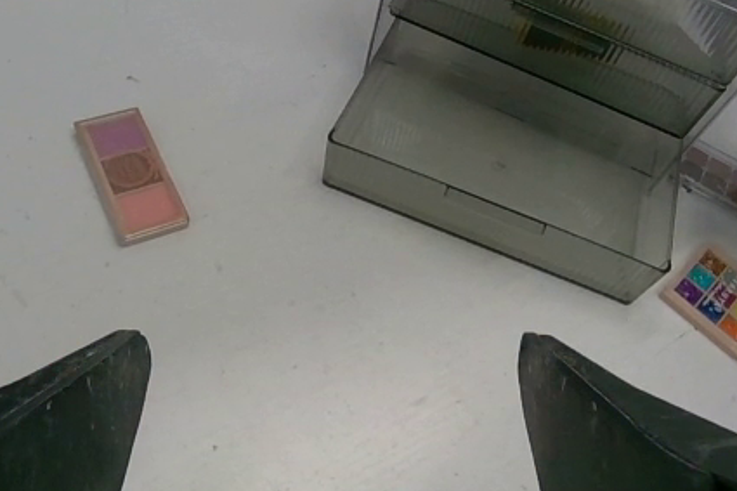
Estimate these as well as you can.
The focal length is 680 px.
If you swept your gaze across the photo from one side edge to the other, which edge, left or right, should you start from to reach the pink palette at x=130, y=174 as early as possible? left
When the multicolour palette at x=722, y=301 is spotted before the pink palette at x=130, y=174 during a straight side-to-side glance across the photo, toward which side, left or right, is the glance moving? left
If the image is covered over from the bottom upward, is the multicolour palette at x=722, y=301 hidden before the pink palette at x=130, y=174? yes
